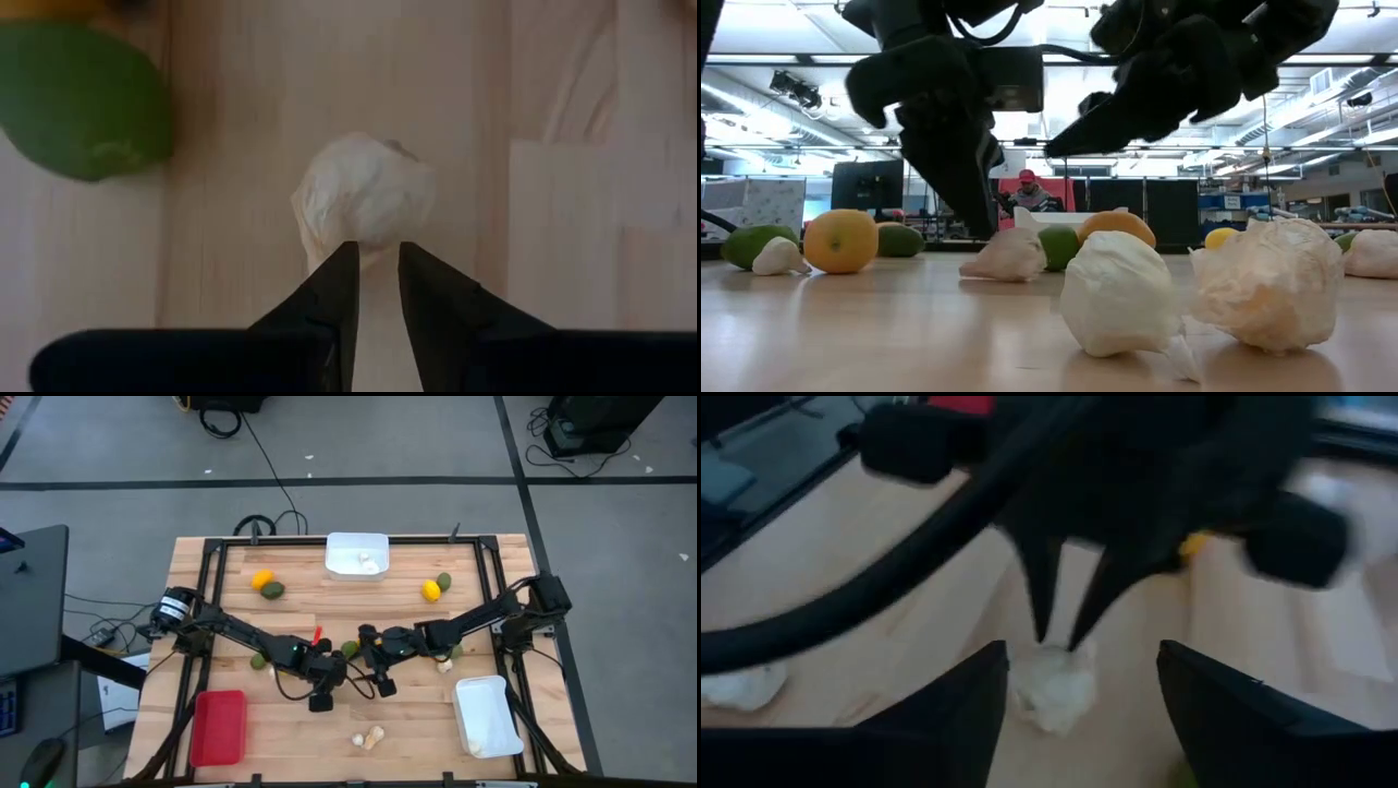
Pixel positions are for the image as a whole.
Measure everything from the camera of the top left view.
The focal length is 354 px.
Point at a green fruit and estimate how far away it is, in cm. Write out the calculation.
Pixel: (82, 100)
Edges: (86, 27), (86, 181)
Span in the image = 181 - 27 = 154 px
True span ≈ 4.8 cm
Distance = focal length · true span / span in the image = 354 · 4.8 / 154 = 11.0 cm
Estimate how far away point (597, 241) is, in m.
0.148
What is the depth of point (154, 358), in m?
0.035
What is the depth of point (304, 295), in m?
0.070
